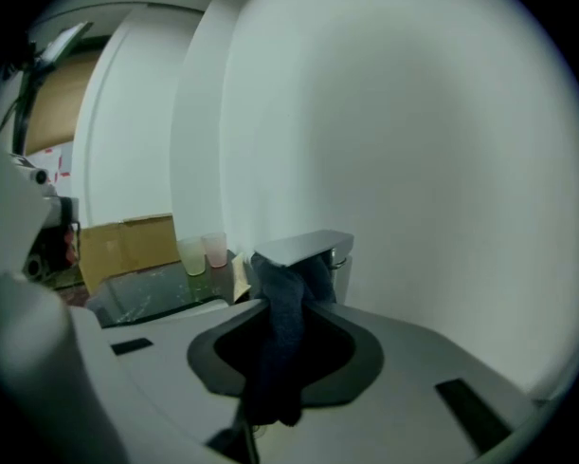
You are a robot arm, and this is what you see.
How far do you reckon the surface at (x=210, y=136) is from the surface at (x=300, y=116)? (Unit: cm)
About 46.1 centimetres
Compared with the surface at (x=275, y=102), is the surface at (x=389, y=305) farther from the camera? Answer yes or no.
No
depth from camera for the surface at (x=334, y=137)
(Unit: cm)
About 18.8 centimetres
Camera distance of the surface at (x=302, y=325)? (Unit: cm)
About 8.8 centimetres
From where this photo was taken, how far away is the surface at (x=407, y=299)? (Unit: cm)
About 15.0 centimetres
